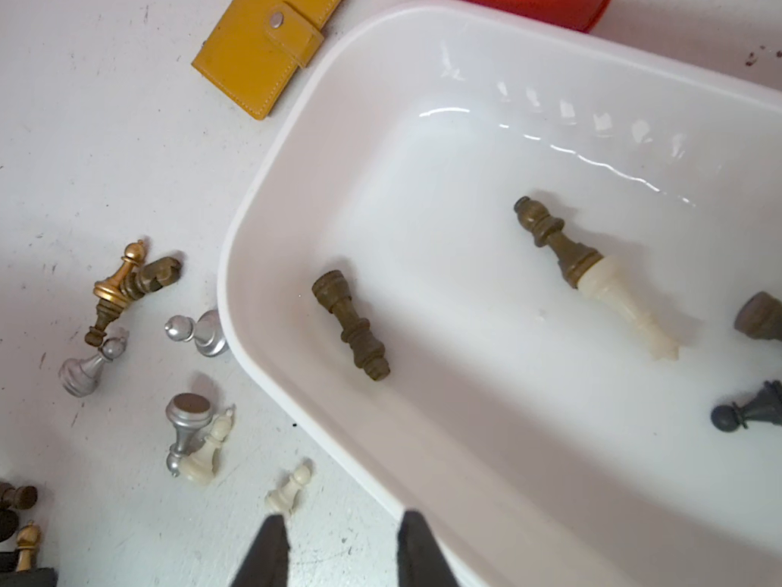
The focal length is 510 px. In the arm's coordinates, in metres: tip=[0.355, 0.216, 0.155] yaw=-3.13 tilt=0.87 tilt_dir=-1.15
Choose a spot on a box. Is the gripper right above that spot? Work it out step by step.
Box: pixel (326, 111)
Where the gripper would land: (491, 474)
Gap right in the image ≈ -0.056 m
Gap up in the image ≈ 0.153 m
Image right, in the arm's axes = (cos(yaw), sin(yaw)) = (cos(-3.13), sin(-3.13)) = (-1.000, -0.012)
Image up, in the arm's axes = (-sin(yaw), cos(yaw)) = (0.012, -1.000)
Move = gap right · image right + gap up · image up = -0.056 · (-1.000, -0.012) + 0.153 · (0.012, -1.000) = (0.058, -0.152) m
Goal = tip + move = (0.355, 0.216) + (0.058, -0.152) = (0.413, 0.064) m
Distance to move = √(0.058² + (-0.152)²) = 0.163 m
Lined up (within 0.02 m)? 0.163 ≥ 0.02, so no
